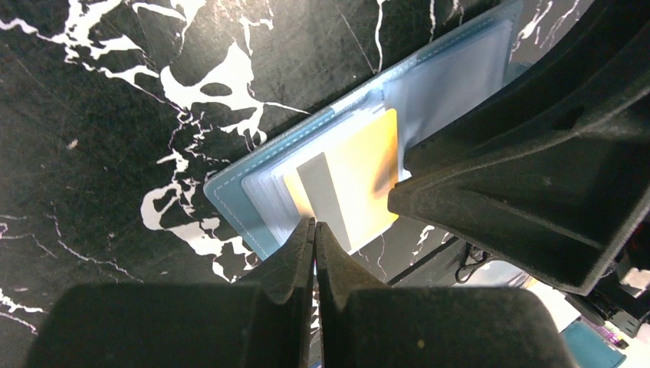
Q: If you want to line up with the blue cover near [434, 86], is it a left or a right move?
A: Right.
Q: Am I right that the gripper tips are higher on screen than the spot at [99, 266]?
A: Yes.
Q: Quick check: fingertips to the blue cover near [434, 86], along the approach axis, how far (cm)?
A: 5.1 centimetres.
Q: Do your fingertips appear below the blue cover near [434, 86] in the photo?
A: Yes.
